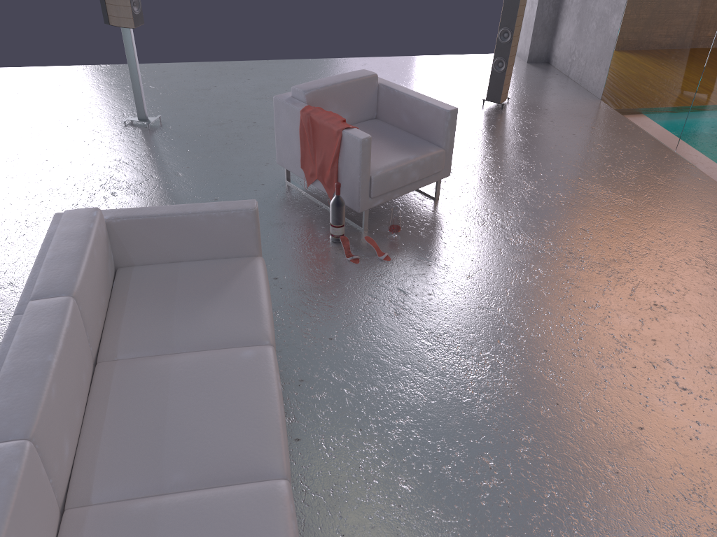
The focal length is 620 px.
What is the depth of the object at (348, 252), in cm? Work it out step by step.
Opposite edges: (340, 235), (356, 263)
Real span ~ 21.4 cm
Apparent span = sqrt((356 - 340)**2 + (263 - 235)**2) = 32 px
Depth = focal length * real span / apparent span = 620 * 21.4 / 32 = 414.6 cm
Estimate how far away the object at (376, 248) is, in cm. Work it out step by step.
Opposite edges: (365, 235), (389, 261)
Real span ~ 23.6 cm
Apparent span = sqrt((389 - 365)**2 + (261 - 235)**2) = 35 px
Depth = focal length * real span / apparent span = 620 * 23.6 / 35 = 418.1 cm
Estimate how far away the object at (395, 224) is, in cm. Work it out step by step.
Opposite edges: (393, 205), (395, 239)
Real span ~ 23.3 cm
Apparent span = sqrt((395 - 393)**2 + (239 - 205)**2) = 34 px
Depth = focal length * real span / apparent span = 620 * 23.3 / 34 = 424.9 cm
